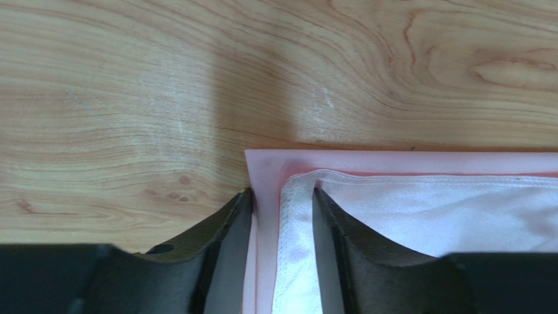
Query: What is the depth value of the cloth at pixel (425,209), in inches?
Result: 6.5in
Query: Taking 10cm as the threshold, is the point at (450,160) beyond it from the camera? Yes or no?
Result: Yes
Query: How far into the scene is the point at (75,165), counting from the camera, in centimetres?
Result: 13.4cm
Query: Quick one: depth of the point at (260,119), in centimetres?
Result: 13.8cm
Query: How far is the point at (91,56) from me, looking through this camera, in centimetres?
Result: 11.7cm
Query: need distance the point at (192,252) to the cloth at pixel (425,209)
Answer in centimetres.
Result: 14.4cm
